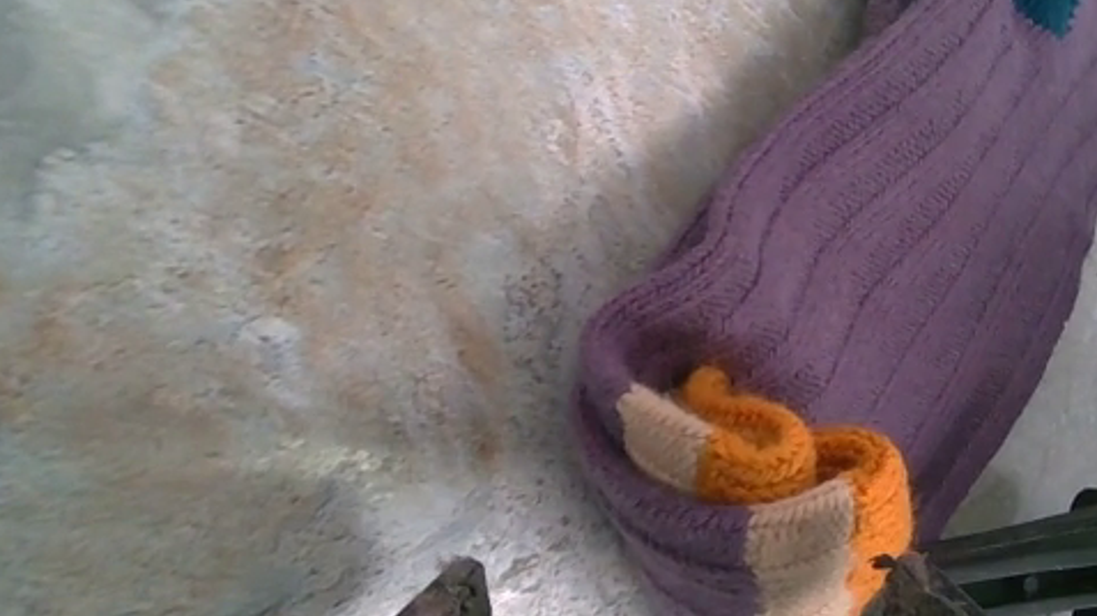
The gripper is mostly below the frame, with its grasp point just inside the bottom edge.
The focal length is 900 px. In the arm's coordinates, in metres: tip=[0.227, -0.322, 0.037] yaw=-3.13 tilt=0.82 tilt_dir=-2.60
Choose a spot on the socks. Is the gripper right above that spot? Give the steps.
Socks: pixel (955, 203)
Going straight down, the gripper lands at: (530, 534)
Error right in the image: about 0.080 m
Error up in the image: about 0.042 m
Image right, in the arm's axes = (cos(yaw), sin(yaw)) = (cos(-3.13), sin(-3.13)) = (-1.000, -0.012)
Image up, in the arm's axes = (-sin(yaw), cos(yaw)) = (0.012, -1.000)
Move = error right * image right + error up * image up = 0.080 * (-1.000, -0.012) + 0.042 * (0.012, -1.000) = (-0.079, -0.043) m
Goal = tip + move = (0.227, -0.322) + (-0.079, -0.043) = (0.148, -0.365) m
Distance to move = sqrt((-0.079)^2 + (-0.043)^2) = 0.090 m
Lined up (within 0.02 m)? 0.090 >= 0.02, so no
